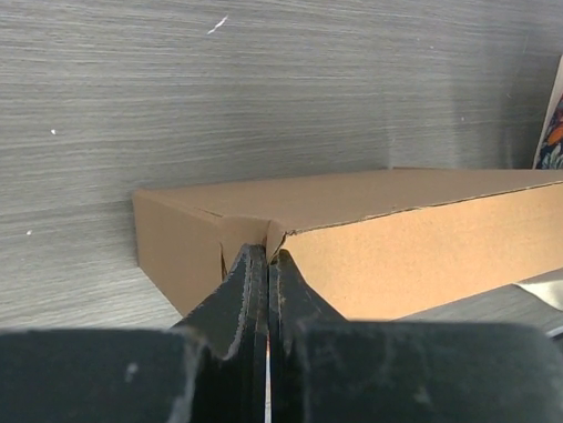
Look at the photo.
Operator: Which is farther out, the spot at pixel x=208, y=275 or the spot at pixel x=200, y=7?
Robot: The spot at pixel x=200, y=7.
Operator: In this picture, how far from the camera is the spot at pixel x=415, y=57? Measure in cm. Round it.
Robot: 47 cm.
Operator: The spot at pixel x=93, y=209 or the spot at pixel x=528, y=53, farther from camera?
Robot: The spot at pixel x=528, y=53.
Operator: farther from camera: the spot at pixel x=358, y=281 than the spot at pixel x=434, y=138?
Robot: No.
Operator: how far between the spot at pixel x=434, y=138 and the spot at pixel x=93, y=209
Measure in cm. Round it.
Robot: 36 cm.
